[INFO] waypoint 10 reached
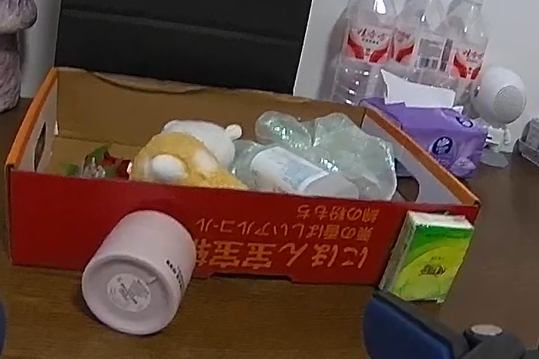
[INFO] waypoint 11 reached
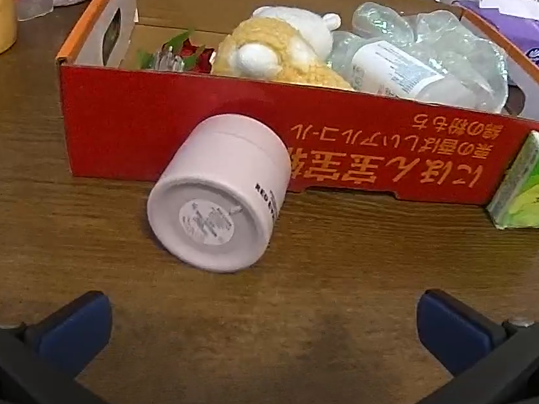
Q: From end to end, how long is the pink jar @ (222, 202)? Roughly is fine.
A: Approximately 7 centimeters.
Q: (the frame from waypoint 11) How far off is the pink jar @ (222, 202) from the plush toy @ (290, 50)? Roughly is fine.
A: Approximately 11 centimeters.
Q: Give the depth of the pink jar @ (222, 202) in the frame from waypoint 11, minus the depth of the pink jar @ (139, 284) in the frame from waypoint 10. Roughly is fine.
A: -11 centimeters.
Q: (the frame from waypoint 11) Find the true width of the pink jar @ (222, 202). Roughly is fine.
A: Approximately 5 centimeters.
